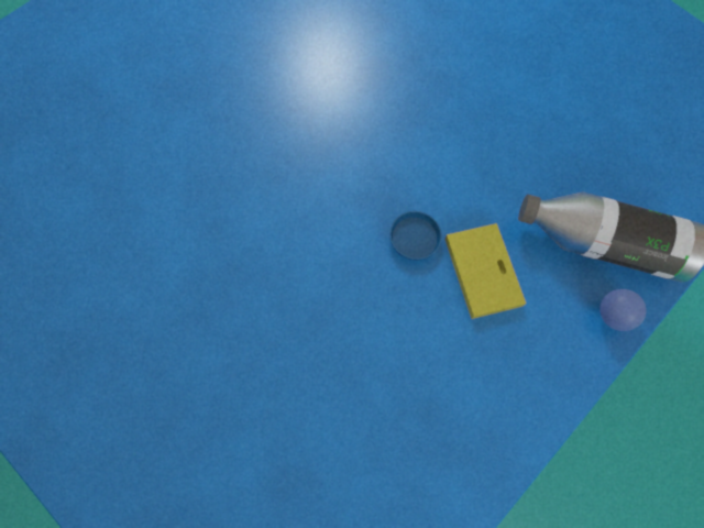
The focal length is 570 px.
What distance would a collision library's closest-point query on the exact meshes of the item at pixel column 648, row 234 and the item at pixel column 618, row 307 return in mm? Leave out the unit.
26

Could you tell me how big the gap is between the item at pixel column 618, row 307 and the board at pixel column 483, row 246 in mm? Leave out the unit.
75

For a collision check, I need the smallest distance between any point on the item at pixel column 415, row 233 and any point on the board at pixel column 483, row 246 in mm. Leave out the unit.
5

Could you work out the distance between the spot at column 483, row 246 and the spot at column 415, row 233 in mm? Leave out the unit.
74

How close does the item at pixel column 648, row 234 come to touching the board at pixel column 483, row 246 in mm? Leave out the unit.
22

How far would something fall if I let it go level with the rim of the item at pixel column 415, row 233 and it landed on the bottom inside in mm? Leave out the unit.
9

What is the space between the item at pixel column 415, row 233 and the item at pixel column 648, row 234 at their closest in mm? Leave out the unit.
83

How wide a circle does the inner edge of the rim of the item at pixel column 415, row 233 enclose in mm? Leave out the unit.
53

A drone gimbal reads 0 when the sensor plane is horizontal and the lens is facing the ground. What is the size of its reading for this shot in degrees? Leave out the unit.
20

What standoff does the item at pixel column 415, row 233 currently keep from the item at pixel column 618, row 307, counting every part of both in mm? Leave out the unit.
175

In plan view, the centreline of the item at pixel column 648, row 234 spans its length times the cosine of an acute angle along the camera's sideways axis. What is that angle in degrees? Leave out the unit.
16

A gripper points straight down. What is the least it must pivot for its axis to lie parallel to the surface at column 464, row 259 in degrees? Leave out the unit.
90

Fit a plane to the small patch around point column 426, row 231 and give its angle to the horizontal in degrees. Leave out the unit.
0

